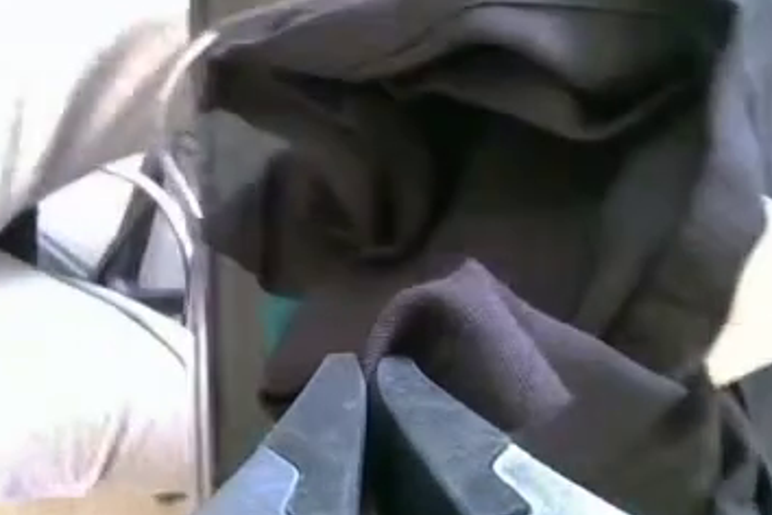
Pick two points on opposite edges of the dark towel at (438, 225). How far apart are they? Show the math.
True size ≈ 15.3 cm
Edges: (210, 218), (757, 235)
Size in pixels = √((757 - 210)² + (235 - 218)²) = 547 px
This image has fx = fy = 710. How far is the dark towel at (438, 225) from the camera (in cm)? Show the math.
Depth = focal length · true size / size in pixels = 710 · 15.3 / 547 = 19.9 cm
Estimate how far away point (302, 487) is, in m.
0.065
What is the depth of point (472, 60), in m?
0.183
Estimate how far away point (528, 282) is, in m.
0.192
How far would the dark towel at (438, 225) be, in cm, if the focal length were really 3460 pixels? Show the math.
Depth = focal length · true size / size in pixels = 3460 · 15.3 / 547 = 96.8 cm
